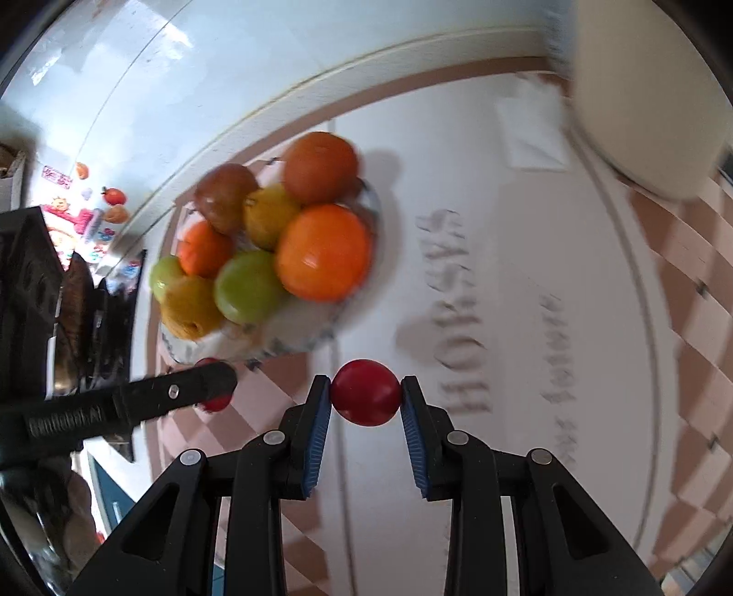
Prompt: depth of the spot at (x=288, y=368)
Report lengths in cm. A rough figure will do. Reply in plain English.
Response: 22 cm, roughly.

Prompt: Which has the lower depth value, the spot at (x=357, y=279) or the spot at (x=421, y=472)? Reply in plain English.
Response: The spot at (x=421, y=472) is closest.

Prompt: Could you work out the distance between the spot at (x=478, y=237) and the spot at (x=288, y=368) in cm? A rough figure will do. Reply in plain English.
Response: Looks like 18 cm.

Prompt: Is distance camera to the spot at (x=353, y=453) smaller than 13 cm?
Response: Nope.

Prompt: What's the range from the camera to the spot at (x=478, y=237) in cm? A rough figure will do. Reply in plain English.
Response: The spot at (x=478, y=237) sits about 18 cm away.

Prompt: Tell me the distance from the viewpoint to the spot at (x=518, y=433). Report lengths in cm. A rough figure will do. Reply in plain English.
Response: Roughly 14 cm.

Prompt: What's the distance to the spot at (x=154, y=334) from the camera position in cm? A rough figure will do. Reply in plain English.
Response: 34 cm, roughly.

